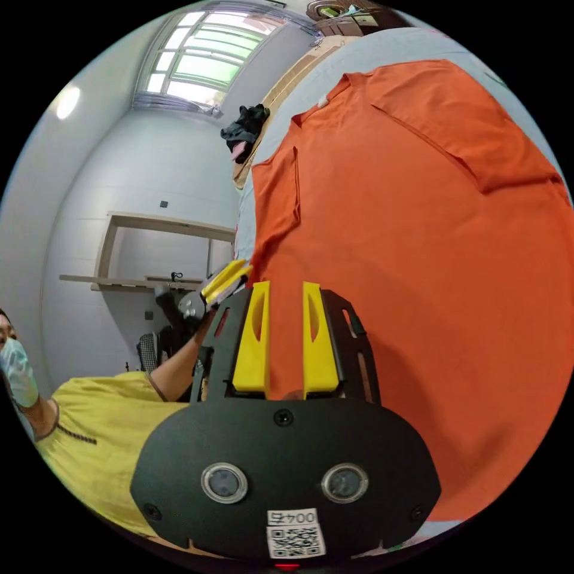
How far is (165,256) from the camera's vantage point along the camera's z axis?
250.7 cm

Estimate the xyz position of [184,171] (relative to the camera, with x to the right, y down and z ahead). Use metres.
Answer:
(-1.898, -2.185, 2.214)

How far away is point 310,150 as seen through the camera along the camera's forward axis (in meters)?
0.340

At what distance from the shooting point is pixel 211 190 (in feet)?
8.206

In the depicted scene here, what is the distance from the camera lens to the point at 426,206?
6.23 inches

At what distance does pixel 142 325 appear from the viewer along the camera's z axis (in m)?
1.821

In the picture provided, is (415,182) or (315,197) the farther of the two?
(315,197)

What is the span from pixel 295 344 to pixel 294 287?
0.404 ft

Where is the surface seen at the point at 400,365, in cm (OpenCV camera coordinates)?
(14.9, 9.7, 18.1)

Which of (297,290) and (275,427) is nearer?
(275,427)

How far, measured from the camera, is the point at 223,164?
2.589 meters

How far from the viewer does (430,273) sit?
0.159 meters

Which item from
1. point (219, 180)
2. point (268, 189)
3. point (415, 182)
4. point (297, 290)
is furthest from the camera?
point (219, 180)

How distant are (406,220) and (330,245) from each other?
0.136 m

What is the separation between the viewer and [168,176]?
2.067m

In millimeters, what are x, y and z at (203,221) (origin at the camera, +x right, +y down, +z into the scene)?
(-1443, -1197, 2469)

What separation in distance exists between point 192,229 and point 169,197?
0.738 meters

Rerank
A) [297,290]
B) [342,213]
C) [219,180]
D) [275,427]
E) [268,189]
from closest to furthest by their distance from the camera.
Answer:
[275,427], [342,213], [297,290], [268,189], [219,180]

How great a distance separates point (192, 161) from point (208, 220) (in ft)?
4.525

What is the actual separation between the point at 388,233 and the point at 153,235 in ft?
11.139

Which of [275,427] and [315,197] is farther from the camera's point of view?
[315,197]

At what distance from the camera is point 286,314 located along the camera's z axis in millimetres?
377

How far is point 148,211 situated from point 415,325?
10.768 ft
